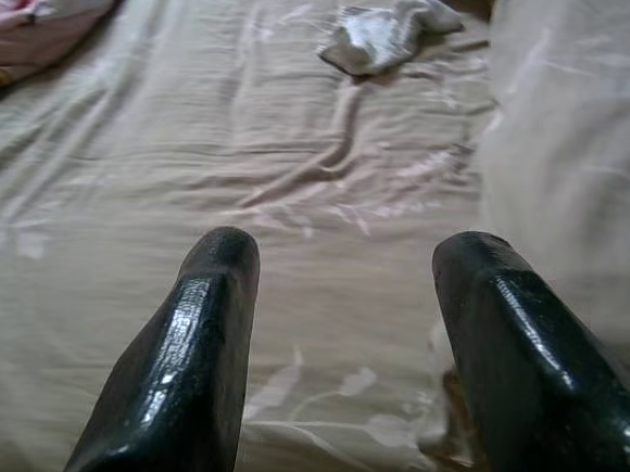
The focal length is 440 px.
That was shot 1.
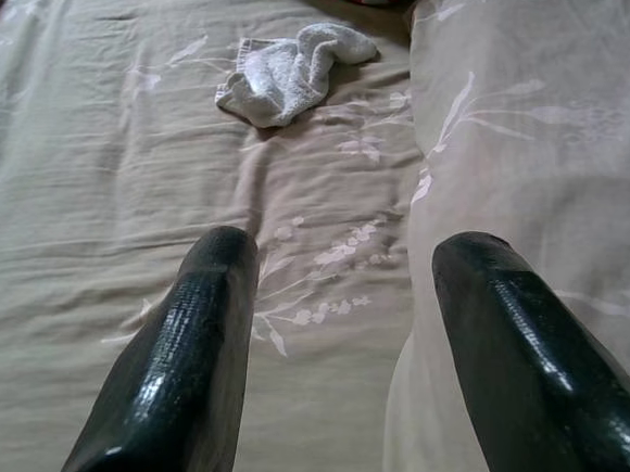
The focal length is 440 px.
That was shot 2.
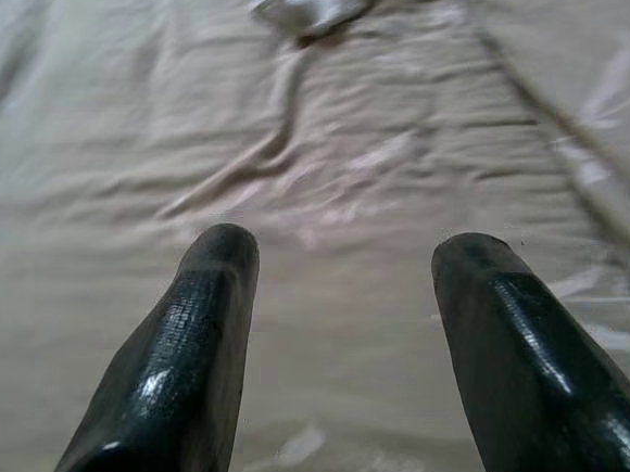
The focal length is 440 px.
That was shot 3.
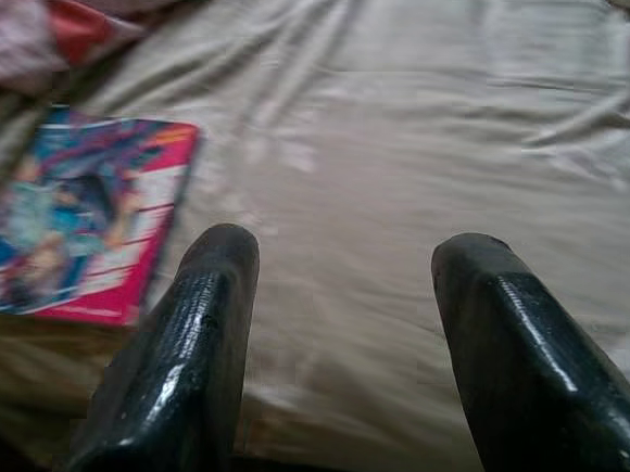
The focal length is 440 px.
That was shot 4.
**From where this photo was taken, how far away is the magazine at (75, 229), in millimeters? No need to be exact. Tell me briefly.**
Approximately 379 millimetres.

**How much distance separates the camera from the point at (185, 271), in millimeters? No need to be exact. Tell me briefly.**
Depth: 75 millimetres.

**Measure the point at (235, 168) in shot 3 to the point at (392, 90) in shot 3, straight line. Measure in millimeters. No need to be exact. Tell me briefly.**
I get 185 millimetres.

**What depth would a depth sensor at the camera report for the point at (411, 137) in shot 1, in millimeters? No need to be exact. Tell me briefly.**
The camera is 527 millimetres from the point at (411, 137) in shot 1.

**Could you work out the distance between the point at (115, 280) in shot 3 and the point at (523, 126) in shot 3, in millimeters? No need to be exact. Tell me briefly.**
I'd say 392 millimetres.

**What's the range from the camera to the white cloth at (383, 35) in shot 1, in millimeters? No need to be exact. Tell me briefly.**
About 622 millimetres from the camera.

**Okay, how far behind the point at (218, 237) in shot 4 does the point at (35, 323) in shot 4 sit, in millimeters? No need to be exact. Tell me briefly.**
Approximately 259 millimetres.

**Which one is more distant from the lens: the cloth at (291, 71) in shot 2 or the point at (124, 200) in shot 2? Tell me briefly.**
The cloth at (291, 71) in shot 2, I'd say.

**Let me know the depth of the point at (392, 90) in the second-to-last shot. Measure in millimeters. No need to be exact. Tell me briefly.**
The camera is 455 millimetres from the point at (392, 90) in the second-to-last shot.

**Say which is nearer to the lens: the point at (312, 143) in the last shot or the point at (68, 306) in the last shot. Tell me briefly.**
The point at (68, 306) in the last shot is closer.

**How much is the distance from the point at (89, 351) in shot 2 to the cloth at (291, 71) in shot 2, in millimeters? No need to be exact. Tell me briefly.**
382 millimetres

